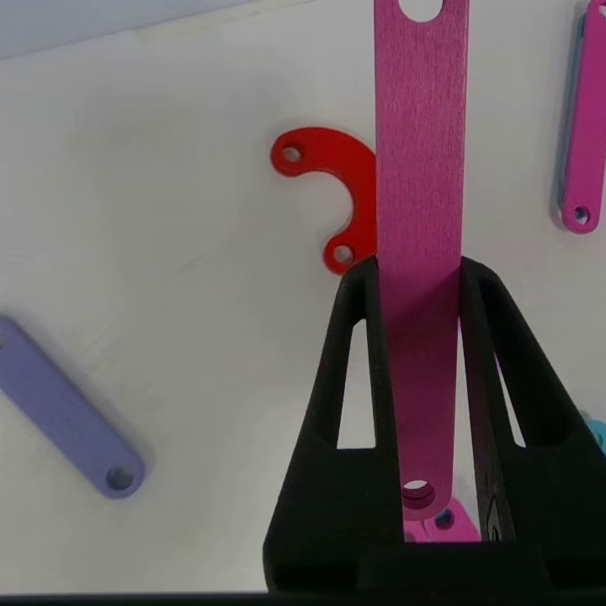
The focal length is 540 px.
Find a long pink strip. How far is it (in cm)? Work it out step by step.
Location: (422, 169)
Endpoints: (378, 272), (459, 270)
Apparent size = √((459 - 378)² + (272 - 270)²) = 81 px
Physical size ≈ 1.8 cm
Distance from the camera = focal length × physical size / apparent size = 540 × 1.8 / 81 = 12.0 cm
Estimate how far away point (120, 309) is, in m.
0.223
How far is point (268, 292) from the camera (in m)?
0.239
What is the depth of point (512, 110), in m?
0.279
